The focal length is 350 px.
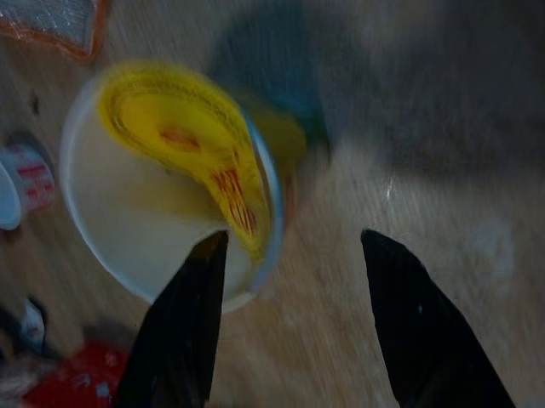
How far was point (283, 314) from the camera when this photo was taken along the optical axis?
245 millimetres

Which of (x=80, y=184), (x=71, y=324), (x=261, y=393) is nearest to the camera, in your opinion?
(x=80, y=184)

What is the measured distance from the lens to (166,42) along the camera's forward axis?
0.216 meters

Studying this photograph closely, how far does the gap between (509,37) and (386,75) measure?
0.163ft

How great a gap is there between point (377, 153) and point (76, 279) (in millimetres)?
330

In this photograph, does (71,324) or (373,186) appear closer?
(373,186)

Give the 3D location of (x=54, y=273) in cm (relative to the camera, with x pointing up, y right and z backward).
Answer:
(-7.6, -23.7, -37.2)

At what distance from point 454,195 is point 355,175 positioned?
0.163 feet

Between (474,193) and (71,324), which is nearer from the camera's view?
(474,193)

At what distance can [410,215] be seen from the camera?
183mm

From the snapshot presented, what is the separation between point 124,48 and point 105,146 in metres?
0.115

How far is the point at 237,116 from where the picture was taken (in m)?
0.112

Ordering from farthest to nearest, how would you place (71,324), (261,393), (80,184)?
(71,324) → (261,393) → (80,184)

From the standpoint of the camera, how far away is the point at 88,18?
23.3 cm

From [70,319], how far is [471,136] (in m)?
0.428

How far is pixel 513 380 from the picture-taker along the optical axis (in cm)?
18.6

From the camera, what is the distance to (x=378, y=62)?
16.6 cm

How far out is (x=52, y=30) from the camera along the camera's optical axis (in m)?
0.247

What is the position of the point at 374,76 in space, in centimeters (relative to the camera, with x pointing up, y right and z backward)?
(6.2, 4.8, -16.9)

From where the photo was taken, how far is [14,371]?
442mm

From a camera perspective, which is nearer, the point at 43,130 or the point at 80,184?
the point at 80,184

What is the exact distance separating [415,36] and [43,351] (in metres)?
0.535

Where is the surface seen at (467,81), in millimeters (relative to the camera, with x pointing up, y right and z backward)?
(54, 85, -152)
